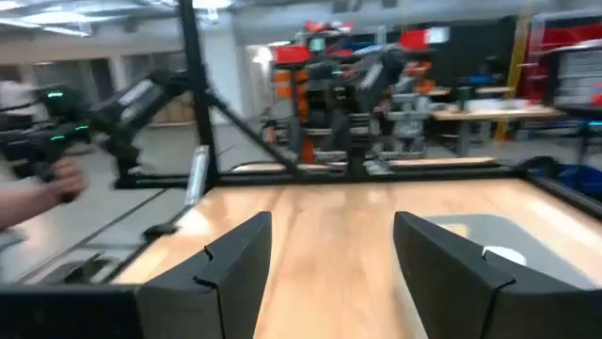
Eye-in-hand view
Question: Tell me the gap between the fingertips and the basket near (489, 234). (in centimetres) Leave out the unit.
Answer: 33.2

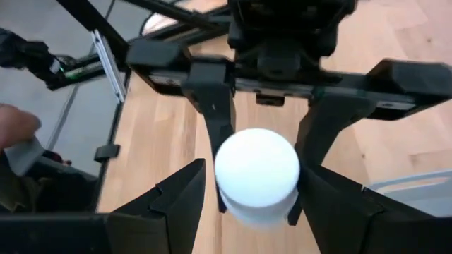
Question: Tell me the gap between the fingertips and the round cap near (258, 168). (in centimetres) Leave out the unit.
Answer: 2.3

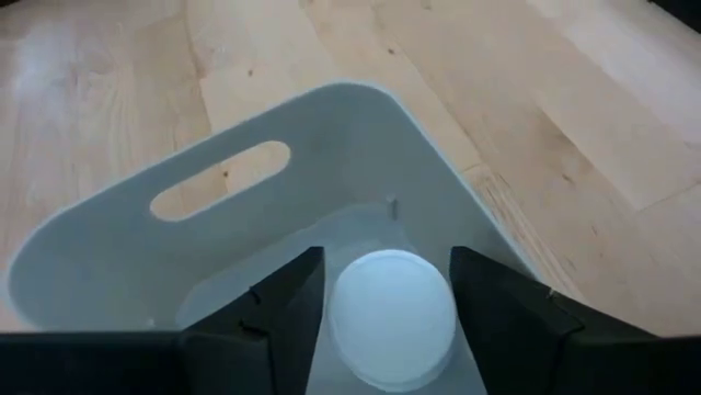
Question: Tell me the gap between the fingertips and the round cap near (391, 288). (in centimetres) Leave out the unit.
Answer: 1.8

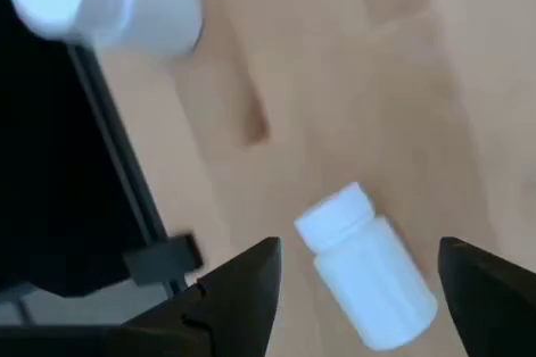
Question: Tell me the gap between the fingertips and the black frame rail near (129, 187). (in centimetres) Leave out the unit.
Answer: 17.6

